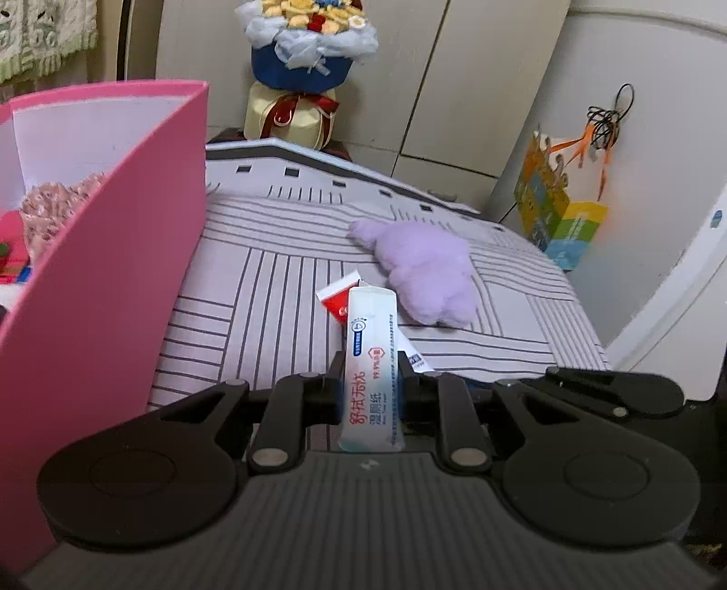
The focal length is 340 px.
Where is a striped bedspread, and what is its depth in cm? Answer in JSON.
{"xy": [273, 282], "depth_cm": 22.6}
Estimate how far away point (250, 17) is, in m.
0.422
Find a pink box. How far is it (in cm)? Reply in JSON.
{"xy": [105, 282], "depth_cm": 9.0}
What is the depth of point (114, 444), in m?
0.051
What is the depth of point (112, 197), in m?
0.088
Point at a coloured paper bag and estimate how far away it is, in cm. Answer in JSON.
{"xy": [559, 218], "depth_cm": 56.3}
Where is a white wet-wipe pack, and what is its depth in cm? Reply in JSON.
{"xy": [370, 363], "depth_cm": 13.0}
